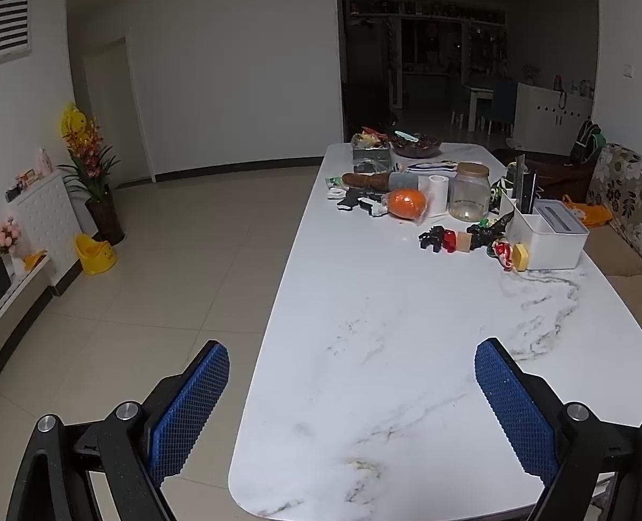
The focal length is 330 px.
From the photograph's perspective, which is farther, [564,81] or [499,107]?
[499,107]

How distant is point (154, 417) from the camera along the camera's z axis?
78 millimetres

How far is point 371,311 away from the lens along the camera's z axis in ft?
2.01

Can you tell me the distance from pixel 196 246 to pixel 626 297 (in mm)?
2643

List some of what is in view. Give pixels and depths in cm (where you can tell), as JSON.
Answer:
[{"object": "yellow potty", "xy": [96, 253], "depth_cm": 215.7}, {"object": "white tissue box organizer", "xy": [549, 236], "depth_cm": 58.8}, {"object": "glass jar", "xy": [469, 184]}, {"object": "white paper roll", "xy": [437, 188], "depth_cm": 86.1}, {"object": "long white marble table", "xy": [403, 363], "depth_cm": 50.2}, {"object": "orange bag", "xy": [405, 202], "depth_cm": 84.6}]

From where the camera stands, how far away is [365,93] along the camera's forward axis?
3.26 metres

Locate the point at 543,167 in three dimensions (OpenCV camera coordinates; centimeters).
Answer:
(141.1, -60.7, 169.0)

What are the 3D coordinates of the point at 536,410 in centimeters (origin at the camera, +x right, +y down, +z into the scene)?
(5.9, 4.2, 6.9)

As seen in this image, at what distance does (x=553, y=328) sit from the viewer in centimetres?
50.2

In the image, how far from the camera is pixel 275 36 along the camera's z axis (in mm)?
2724

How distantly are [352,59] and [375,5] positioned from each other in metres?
1.85

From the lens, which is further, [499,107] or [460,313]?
[499,107]

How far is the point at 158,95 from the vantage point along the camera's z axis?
310.7 centimetres

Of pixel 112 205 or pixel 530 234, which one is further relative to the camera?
pixel 112 205

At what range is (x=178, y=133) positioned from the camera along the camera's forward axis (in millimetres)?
3373

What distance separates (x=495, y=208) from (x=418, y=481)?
789 millimetres

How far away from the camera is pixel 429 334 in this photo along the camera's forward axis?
545 mm

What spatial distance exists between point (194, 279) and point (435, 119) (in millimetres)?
5219
